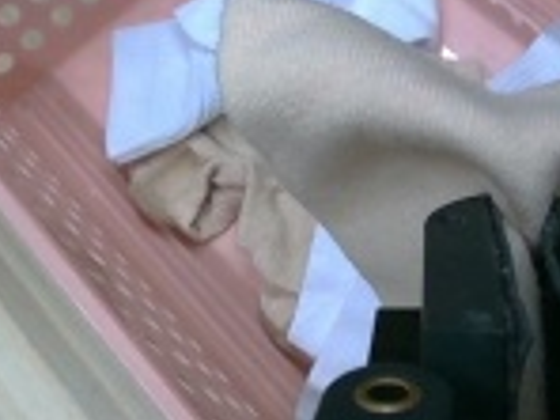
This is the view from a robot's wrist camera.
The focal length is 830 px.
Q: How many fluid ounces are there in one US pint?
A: 16 fluid ounces
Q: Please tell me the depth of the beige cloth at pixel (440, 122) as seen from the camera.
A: 10.9 cm.
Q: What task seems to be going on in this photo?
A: Pieces of fabric seem to be being picked up or sorted.
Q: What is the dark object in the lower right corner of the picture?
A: Part of a gripper
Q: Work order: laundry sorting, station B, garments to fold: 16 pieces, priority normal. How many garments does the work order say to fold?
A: The work order says to fold 16 pieces.
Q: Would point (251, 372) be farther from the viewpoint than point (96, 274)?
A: Yes.
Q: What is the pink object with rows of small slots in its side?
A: It is a plastic basket.
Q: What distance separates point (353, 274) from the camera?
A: 27.1 cm.
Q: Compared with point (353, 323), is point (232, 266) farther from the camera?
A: Yes.
